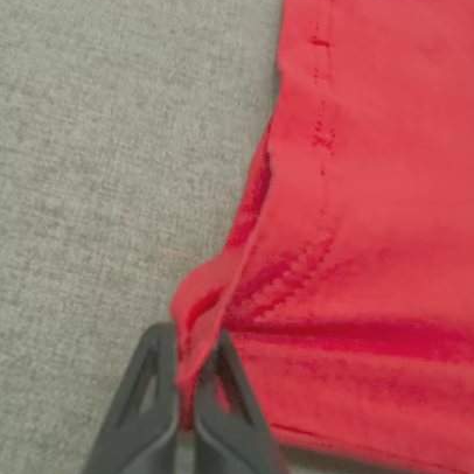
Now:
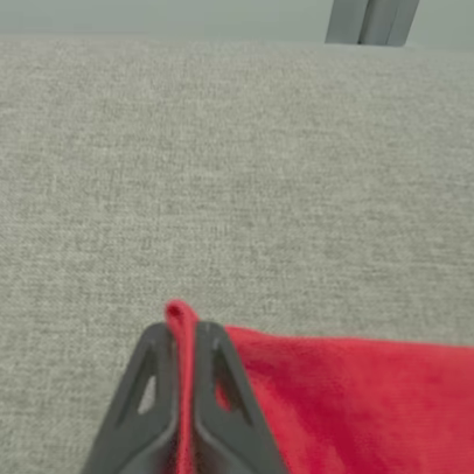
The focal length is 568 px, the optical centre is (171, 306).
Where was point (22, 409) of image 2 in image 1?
out of view
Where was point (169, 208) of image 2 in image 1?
out of view
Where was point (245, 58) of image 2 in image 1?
out of view
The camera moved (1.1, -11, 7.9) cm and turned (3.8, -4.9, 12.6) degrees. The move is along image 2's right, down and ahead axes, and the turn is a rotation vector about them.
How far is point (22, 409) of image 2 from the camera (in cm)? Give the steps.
Match in image 1: out of view, so can't triangulate
Depth by eye ≈ 11.5 cm
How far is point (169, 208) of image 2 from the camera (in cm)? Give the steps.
Match in image 1: out of view, so can't triangulate
Depth by eye ≈ 15.6 cm
